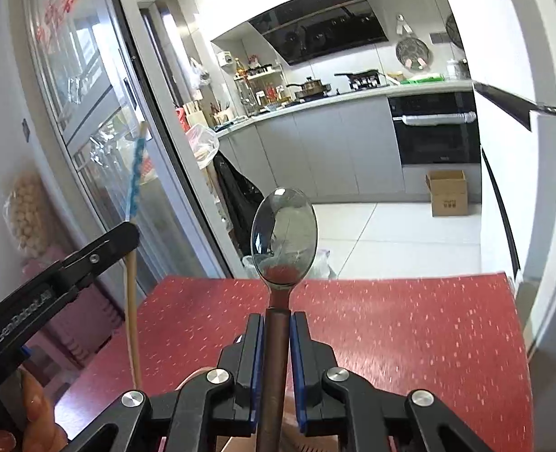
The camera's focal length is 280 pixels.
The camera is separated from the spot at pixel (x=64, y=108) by 27.2 inches.
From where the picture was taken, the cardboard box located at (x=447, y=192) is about 54.9 inches away.
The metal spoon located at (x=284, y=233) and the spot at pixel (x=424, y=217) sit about 65.8 inches from each other.
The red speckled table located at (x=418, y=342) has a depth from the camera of 11.9 inches.
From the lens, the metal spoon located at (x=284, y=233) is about 5.3 inches away.
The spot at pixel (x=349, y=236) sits 64.8 inches from the camera.
